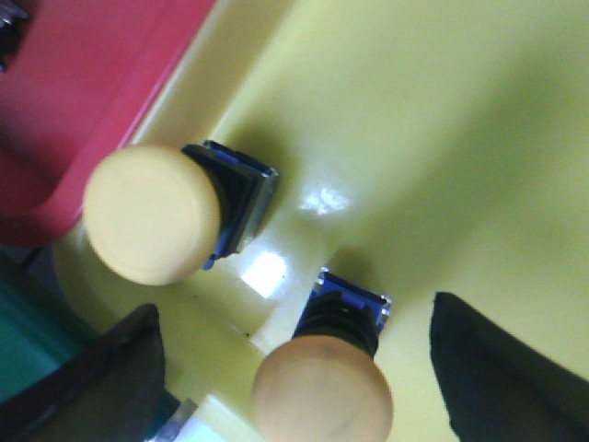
Query: To set a cup down as far from the red tray at 83,83 as possible, which side of the image should it go on, left or right?
Result: right
Query: Of the right or left border of the picture, which does the glossy yellow tray at 442,147 sit nearer to?
Result: right
